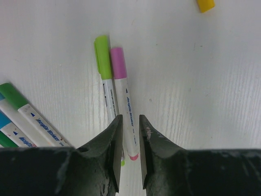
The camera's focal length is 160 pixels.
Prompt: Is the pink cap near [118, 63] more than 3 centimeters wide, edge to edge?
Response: No

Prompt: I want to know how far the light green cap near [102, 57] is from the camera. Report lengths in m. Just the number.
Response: 0.156

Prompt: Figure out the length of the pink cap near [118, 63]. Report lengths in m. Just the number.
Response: 0.031

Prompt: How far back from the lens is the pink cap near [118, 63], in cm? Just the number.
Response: 15.8

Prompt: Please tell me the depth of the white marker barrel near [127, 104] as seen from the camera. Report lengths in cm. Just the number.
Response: 16.9

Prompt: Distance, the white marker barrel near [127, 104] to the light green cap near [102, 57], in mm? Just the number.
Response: 54

